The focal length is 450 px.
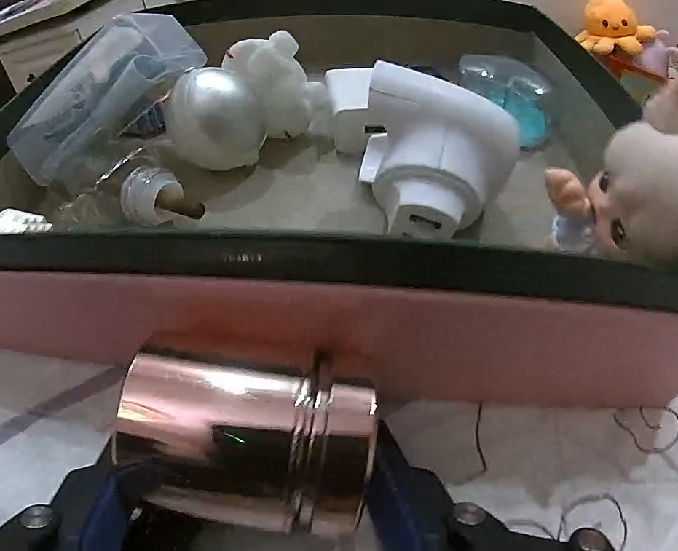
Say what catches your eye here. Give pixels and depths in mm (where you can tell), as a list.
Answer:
- doll (658, 198)
- white plush (276, 74): 181 mm
- shiny rose-gold canister (250, 453): 82 mm
- pink box (403, 343): 104 mm
- clear case (105, 96)
- silver ball (218, 121): 171 mm

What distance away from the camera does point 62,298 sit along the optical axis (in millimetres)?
103

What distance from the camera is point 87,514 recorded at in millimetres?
65

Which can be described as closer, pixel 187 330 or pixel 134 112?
pixel 187 330

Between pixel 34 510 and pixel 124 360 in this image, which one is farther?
pixel 124 360

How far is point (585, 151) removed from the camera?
18.6 centimetres

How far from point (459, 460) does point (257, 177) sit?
0.141 m

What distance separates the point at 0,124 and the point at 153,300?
15.1 centimetres

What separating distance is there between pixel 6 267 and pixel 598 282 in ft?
0.479

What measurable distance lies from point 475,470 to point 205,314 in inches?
3.27

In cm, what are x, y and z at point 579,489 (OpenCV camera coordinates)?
(7.3, 5.7, 10.5)

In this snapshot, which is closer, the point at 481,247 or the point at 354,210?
the point at 481,247

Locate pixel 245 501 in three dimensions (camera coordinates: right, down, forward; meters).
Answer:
(-0.018, 0.046, 0.082)

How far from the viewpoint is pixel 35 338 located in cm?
12.4

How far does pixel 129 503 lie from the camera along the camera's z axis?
0.082 m

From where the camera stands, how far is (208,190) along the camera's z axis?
0.614 feet

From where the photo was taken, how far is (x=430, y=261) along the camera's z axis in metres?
0.087

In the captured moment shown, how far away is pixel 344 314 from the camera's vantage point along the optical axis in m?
0.098
